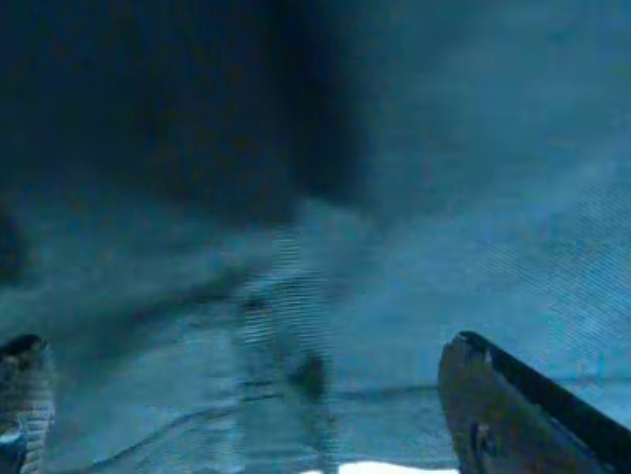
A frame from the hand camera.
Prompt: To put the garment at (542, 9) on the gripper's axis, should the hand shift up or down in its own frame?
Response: Up.

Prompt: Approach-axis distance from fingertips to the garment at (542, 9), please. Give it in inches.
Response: 1.7 in.

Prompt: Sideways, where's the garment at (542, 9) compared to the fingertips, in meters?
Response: 0.059 m to the right.

